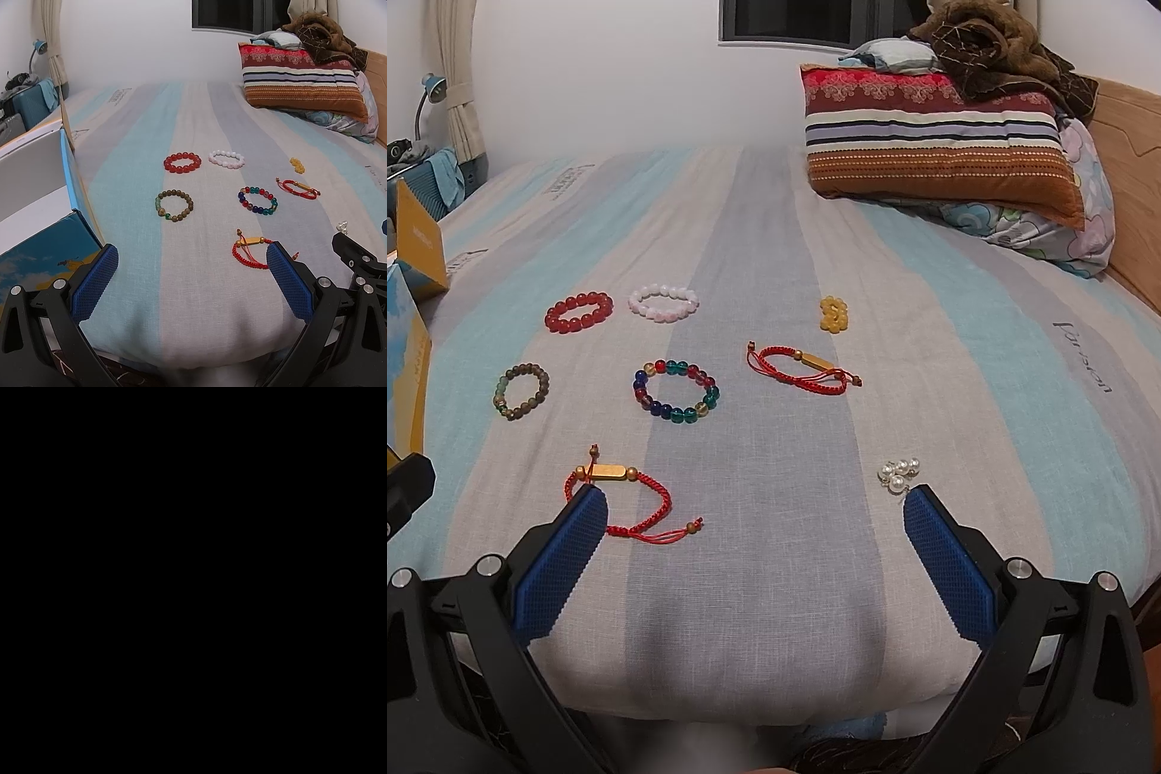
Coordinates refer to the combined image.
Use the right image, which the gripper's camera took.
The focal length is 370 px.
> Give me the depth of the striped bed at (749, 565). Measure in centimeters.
About 19.1 cm
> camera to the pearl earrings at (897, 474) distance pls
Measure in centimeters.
About 23.8 cm
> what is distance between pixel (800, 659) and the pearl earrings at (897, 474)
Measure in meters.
About 0.137 m
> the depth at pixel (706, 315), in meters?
About 0.359 m
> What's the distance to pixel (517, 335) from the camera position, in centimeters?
About 32.3 cm
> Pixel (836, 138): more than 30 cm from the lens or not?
Yes
